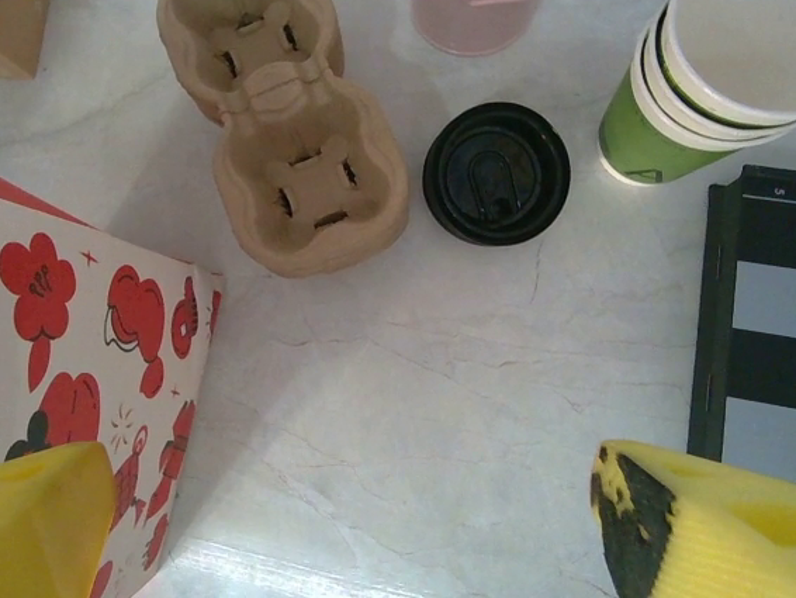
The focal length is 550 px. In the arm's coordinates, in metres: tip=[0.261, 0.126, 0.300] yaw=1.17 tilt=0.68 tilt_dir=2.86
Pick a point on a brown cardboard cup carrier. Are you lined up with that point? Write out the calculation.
Brown cardboard cup carrier: pixel (281, 113)
Spot straight below the gripper: (392, 405)
Offset right in the image ≈ -0.058 m
Offset up in the image ≈ 0.172 m
Image right, in the arm's axes = (cos(yaw), sin(yaw)) = (cos(1.17), sin(1.17)) = (0.390, 0.921)
Image up, in the arm's axes = (-sin(yaw), cos(yaw)) = (-0.921, 0.390)
Move = offset right × image right + offset up × image up = -0.058 × (0.390, 0.921) + 0.172 × (-0.921, 0.390) = (-0.181, 0.014) m
New position = tip + move = (0.261, 0.126) + (-0.181, 0.014) = (0.080, 0.140) m
Distance to move = √((-0.181)² + 0.014²) = 0.182 m
Lined up (within 0.02 m)? 0.182 ≥ 0.02, so no
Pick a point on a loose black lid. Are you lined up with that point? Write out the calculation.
Loose black lid: pixel (497, 175)
Spot straight below the gripper: (392, 405)
Offset right in the image ≈ 0.074 m
Offset up in the image ≈ 0.148 m
Image right, in the arm's axes = (cos(yaw), sin(yaw)) = (cos(1.17), sin(1.17)) = (0.390, 0.921)
Image up, in the arm's axes = (-sin(yaw), cos(yaw)) = (-0.921, 0.390)
Move = offset right × image right + offset up × image up = 0.074 × (0.390, 0.921) + 0.148 × (-0.921, 0.390) = (-0.107, 0.126) m
New position = tip + move = (0.261, 0.126) + (-0.107, 0.126) = (0.154, 0.252) m
Distance to move = √((-0.107)² + 0.126²) = 0.165 m
Lined up (within 0.02 m)? 0.165 ≥ 0.02, so no
